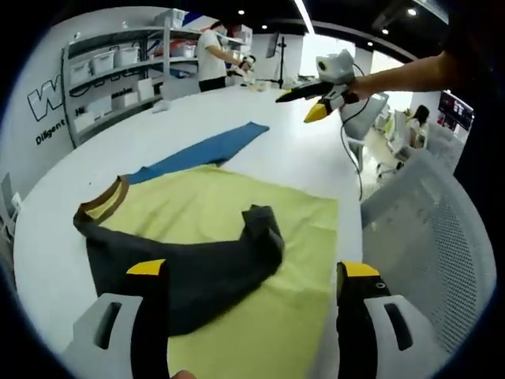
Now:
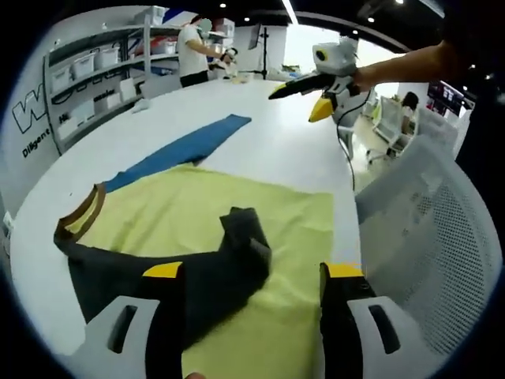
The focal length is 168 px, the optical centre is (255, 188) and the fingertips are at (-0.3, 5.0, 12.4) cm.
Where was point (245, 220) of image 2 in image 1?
[263, 216]
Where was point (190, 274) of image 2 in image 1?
[205, 261]
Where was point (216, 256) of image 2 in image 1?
[236, 244]
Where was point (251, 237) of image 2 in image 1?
[270, 229]
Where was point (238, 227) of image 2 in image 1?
[257, 222]
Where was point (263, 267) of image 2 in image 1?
[279, 256]
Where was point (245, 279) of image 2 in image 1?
[259, 266]
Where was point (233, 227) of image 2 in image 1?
[252, 221]
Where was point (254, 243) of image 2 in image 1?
[273, 235]
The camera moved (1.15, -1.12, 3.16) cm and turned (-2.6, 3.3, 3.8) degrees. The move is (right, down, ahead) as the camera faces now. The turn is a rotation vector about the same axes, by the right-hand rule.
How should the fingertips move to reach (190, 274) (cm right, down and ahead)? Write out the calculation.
Match in image 1: (205, 261)
Lens distortion: too large to triangulate
Depth by eye: about 14.5 cm
Right of the camera: about -6.6 cm
Down from the camera: about 8.6 cm
Offset = (right, down, depth) - fingertips = (-6.6, 8.6, 14.5) - (-0.3, 5.0, 12.4) = (-6.3, 3.6, 2.1) cm
Would closing now pinch that exact spot? no
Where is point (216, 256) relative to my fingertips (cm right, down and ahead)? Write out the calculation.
Match in image 1: (236, 244)
Lens distortion: too large to triangulate
Depth by eye: about 16.3 cm
Right of the camera: about -4.1 cm
Down from the camera: about 7.1 cm
Offset = (right, down, depth) - fingertips = (-4.1, 7.1, 16.3) - (-0.3, 5.0, 12.4) = (-3.8, 2.1, 3.9) cm
Would closing now pinch that exact spot? no
